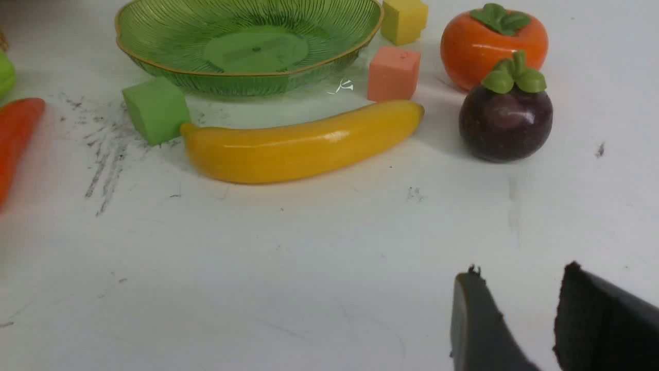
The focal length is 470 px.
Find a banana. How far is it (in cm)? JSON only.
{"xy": [253, 156], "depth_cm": 30.5}
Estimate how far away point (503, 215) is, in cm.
30.4
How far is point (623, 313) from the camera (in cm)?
9.1
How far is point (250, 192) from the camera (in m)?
0.321
